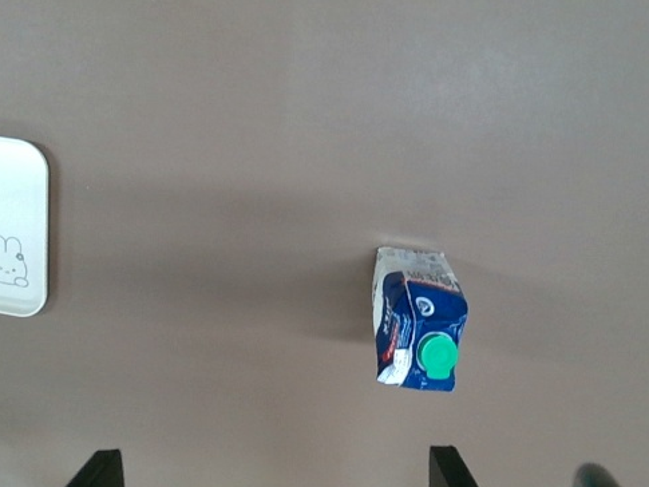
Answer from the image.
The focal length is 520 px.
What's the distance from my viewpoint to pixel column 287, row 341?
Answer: 628 millimeters
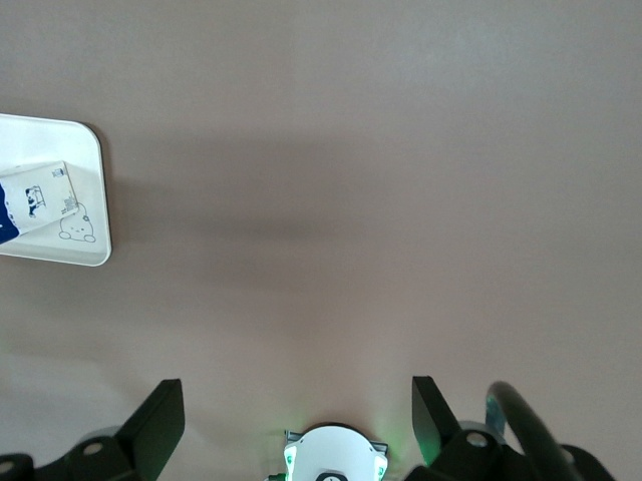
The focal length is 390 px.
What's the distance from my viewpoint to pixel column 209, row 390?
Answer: 685 millimeters
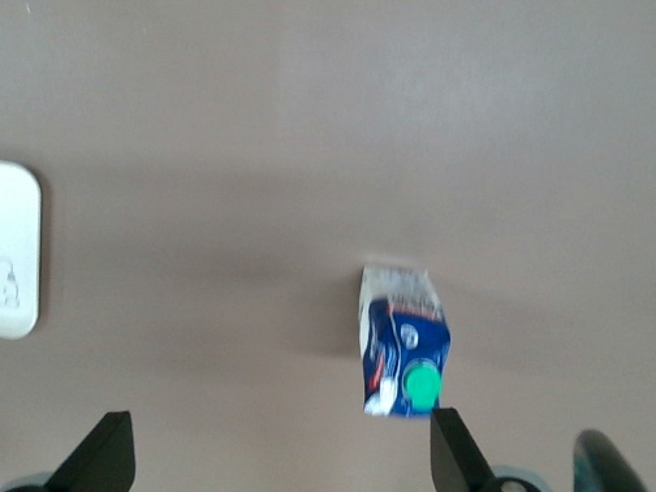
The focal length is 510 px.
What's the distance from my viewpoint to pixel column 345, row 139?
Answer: 566 millimeters
